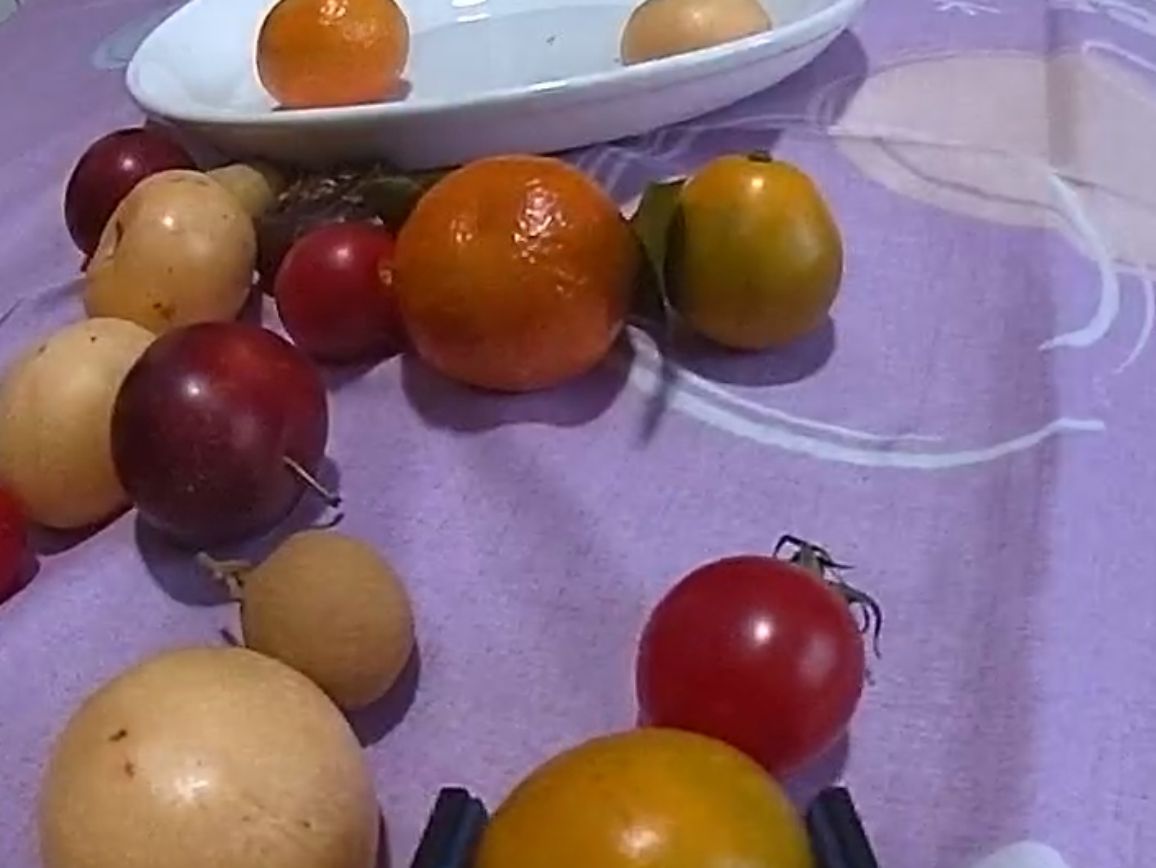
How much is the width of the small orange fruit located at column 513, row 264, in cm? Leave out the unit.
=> 4.6
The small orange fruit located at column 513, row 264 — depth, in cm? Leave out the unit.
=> 17.1
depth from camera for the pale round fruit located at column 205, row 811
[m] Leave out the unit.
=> 0.105
